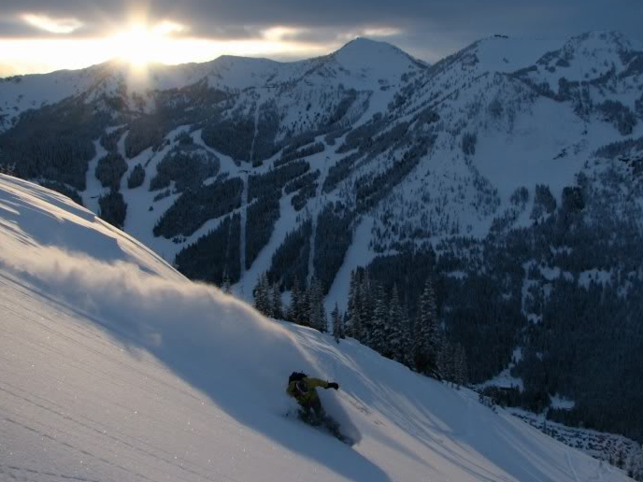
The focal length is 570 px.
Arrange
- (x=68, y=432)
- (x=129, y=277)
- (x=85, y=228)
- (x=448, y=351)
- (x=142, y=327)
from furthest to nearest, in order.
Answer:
(x=448, y=351) > (x=85, y=228) > (x=129, y=277) > (x=142, y=327) > (x=68, y=432)

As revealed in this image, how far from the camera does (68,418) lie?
796cm

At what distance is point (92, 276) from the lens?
17.6 m

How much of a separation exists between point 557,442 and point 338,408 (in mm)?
41905

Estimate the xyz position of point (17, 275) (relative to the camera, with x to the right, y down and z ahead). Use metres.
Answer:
(-7.55, 0.85, 14.16)

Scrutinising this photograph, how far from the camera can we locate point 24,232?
1915 cm

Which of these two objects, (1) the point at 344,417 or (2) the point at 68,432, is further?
(1) the point at 344,417

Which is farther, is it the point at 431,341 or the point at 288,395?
the point at 431,341

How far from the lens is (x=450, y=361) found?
73.7 meters

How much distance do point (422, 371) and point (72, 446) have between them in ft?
174

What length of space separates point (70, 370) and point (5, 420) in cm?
292

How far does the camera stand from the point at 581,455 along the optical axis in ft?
168

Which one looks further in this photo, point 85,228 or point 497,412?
point 497,412

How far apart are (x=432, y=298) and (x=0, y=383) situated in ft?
178

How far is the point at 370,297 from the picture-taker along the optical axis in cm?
6524

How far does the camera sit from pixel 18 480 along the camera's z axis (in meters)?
5.96

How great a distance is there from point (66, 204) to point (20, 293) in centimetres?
1800

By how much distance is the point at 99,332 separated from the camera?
43.9 feet

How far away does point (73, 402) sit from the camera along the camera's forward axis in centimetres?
859

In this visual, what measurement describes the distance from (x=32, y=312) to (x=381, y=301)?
50542 mm

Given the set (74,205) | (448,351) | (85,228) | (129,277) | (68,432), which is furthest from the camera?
(448,351)

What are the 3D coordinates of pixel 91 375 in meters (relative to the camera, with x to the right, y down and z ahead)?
(-4.10, 2.40, 10.13)

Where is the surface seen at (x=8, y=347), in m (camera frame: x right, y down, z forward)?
(-5.05, 1.73, 9.21)
